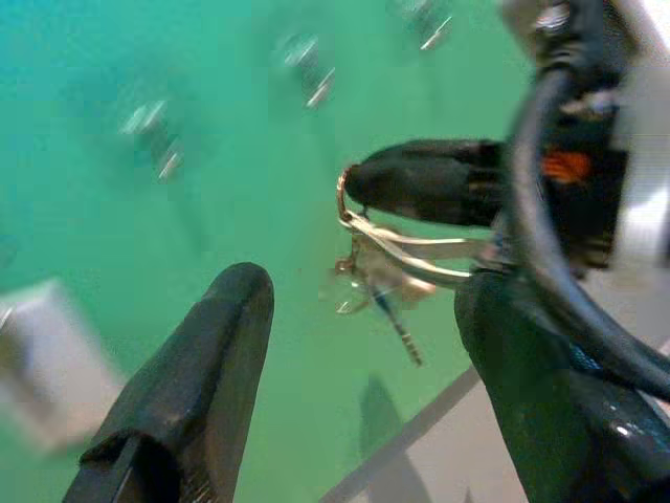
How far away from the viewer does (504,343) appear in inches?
3.15

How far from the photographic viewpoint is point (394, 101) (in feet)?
0.847

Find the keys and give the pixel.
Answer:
[382, 277]

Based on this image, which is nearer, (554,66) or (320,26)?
(554,66)

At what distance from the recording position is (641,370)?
62mm

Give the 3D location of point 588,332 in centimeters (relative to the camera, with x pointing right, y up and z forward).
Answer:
(3.9, -1.3, 6.6)

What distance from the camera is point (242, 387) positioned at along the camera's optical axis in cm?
7.7

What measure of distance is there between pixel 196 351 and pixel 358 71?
21.0 centimetres

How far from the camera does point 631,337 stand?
0.066m

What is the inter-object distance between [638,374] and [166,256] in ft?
0.636

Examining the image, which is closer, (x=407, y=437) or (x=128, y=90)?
(x=128, y=90)

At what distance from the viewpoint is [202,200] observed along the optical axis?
0.210 m

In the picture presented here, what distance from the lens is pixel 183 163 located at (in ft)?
0.658

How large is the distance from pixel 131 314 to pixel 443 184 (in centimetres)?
15.7

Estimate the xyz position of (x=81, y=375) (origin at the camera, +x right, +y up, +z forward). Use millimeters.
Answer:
(-116, -57, 192)

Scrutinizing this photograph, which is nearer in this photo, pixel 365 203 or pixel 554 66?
pixel 554 66

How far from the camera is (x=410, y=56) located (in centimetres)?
25.6
